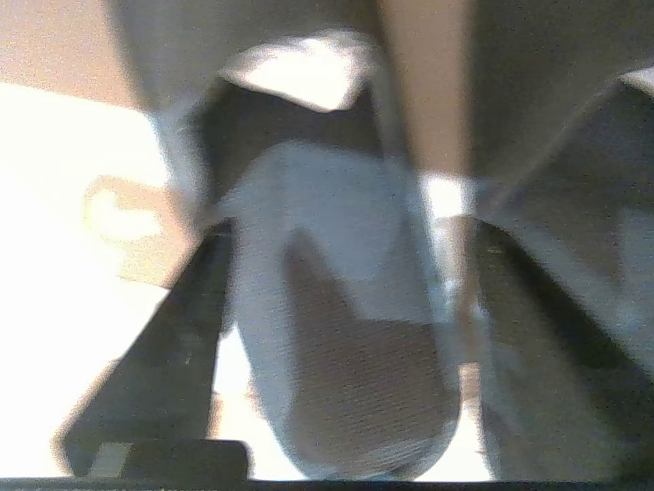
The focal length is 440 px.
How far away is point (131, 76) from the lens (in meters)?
0.168

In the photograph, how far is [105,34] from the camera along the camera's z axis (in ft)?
0.552

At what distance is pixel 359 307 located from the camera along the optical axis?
0.147 meters

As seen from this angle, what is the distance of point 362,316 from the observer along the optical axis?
147 millimetres

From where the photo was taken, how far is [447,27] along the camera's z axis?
15.8 centimetres
